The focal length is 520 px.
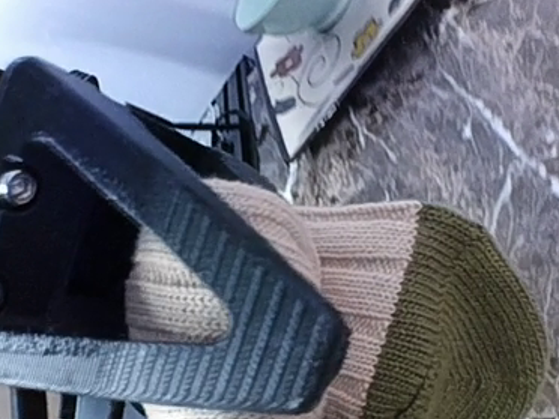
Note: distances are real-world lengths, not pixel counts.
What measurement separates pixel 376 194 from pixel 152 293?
231mm

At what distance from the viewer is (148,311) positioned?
81 mm

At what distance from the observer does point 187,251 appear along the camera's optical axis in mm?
65

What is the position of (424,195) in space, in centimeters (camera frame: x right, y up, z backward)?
(7.6, 0.7, -26.2)

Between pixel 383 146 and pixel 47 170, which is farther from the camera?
pixel 383 146

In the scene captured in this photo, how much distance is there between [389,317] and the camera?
0.337 feet

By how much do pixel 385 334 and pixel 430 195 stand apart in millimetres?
168

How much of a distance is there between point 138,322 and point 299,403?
0.118 ft

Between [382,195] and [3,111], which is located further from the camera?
[382,195]

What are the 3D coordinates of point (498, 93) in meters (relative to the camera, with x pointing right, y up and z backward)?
(0.110, 0.057, -0.238)

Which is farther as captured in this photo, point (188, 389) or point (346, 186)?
point (346, 186)

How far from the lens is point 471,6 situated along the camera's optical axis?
27.4 cm

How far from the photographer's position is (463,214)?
23.4 centimetres

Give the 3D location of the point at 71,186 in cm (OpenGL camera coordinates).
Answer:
(-3.6, 0.4, -8.5)

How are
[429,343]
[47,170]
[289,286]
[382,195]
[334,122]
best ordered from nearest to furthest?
[289,286], [47,170], [429,343], [382,195], [334,122]

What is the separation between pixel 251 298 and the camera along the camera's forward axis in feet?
0.200

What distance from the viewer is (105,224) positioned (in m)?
0.088

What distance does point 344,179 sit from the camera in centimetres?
33.0

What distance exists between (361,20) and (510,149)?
0.620 ft

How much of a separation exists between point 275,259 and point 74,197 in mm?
43

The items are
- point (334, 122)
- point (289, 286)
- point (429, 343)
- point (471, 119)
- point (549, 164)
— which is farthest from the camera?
point (334, 122)

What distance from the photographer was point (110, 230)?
0.088m

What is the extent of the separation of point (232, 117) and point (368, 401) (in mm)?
483
